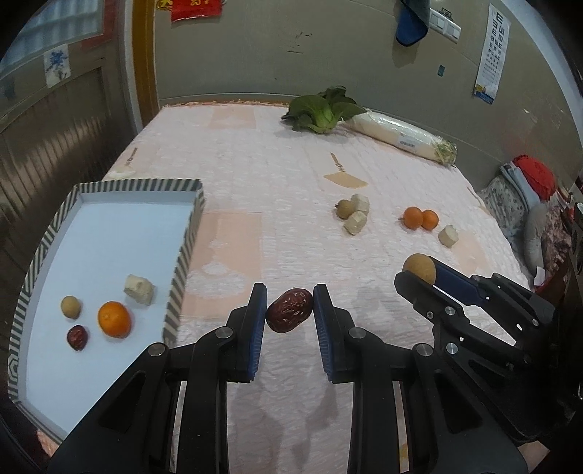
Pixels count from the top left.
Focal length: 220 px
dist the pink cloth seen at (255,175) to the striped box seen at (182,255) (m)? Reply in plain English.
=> About 0.181 meters.
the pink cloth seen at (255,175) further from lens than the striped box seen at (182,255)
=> Yes
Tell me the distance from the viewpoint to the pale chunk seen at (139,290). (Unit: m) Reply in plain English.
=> Close to 0.164 meters.
